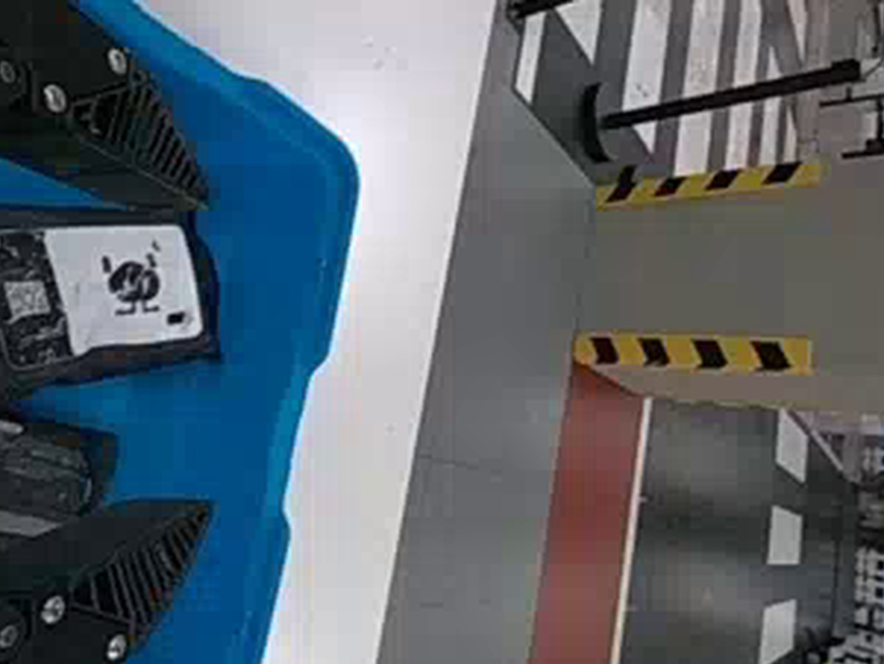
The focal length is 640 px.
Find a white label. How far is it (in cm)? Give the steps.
Position in the image: (124, 271)
Edges: (61, 292), (192, 274)
Size in pixels = sqrt((192 - 61)^2 + (292 - 274)^2) = 132 px
Real size: about 5.8 cm
Distance = focal length * real size / size in pixels = 640 * 5.8 / 132 = 28.1 cm
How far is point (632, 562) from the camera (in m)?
3.110
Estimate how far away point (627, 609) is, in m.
3.079
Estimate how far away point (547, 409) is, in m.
2.306
